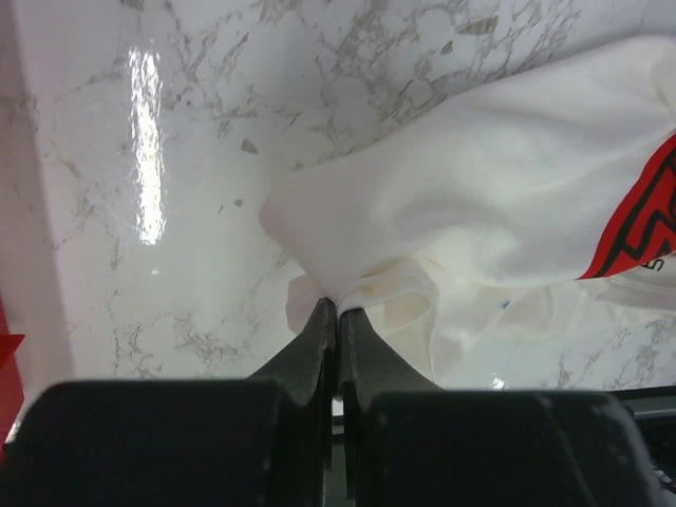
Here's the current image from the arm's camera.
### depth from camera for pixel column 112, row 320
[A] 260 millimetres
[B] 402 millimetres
A

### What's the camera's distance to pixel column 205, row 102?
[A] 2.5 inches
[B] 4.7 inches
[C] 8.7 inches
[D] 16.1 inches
C

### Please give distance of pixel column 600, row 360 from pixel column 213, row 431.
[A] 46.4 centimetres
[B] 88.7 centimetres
A

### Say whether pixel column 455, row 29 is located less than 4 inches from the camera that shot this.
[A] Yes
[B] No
B

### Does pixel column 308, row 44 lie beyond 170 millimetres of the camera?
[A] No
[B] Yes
B

